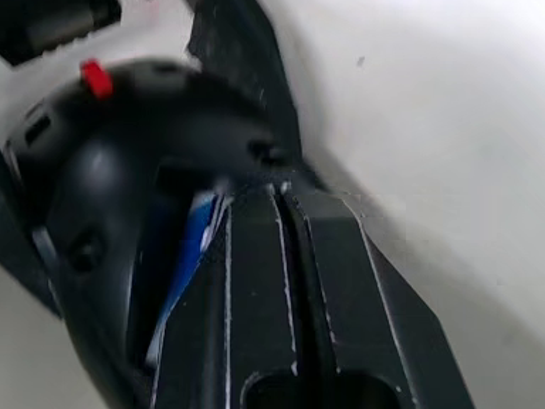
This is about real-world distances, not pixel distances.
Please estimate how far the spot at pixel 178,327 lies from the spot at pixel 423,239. Close to 0.078 meters.
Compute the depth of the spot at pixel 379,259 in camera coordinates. 0.072 meters or so.
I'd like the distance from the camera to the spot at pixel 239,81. Around 0.138 meters.
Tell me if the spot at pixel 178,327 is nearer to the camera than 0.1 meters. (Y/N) Y
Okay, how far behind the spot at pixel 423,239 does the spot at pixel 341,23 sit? Around 0.051 meters deeper.
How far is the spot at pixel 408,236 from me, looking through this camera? Close to 0.128 meters.
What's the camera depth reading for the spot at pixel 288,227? It's about 0.085 meters away.
